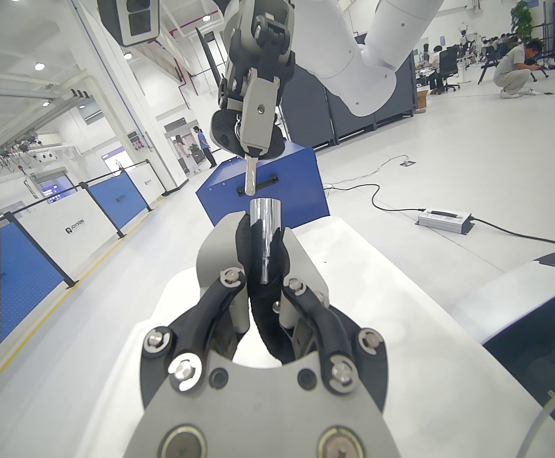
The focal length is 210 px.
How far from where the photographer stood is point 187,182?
22.550 ft

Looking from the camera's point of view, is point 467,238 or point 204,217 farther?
point 204,217

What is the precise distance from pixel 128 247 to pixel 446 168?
4293 millimetres

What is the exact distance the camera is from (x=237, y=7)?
151 mm

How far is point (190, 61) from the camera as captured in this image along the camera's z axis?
6128mm

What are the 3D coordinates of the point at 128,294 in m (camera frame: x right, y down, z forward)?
(-1.320, 0.599, 1.964)

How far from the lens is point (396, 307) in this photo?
33.4 centimetres

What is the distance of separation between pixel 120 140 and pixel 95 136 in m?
0.91

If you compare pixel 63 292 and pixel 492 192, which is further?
pixel 63 292

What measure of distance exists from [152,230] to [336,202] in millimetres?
3100

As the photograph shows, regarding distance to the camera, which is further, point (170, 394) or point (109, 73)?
point (109, 73)

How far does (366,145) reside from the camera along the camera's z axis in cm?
334.9

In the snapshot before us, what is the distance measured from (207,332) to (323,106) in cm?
436.9

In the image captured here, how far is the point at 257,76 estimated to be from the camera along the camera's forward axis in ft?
0.46

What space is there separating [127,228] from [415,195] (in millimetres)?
4946

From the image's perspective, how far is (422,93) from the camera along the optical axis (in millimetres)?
3988

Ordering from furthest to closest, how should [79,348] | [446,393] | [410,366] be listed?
[79,348]
[410,366]
[446,393]

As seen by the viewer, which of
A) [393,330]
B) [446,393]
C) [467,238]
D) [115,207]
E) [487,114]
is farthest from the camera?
[115,207]

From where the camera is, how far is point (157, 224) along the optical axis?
12.638ft

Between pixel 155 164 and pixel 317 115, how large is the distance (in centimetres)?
461.5

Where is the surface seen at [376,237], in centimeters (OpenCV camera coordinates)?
(77.4, 3.6, 142.8)

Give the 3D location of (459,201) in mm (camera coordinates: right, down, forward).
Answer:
(1386, -221, 1408)

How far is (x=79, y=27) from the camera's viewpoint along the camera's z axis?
3.57 m
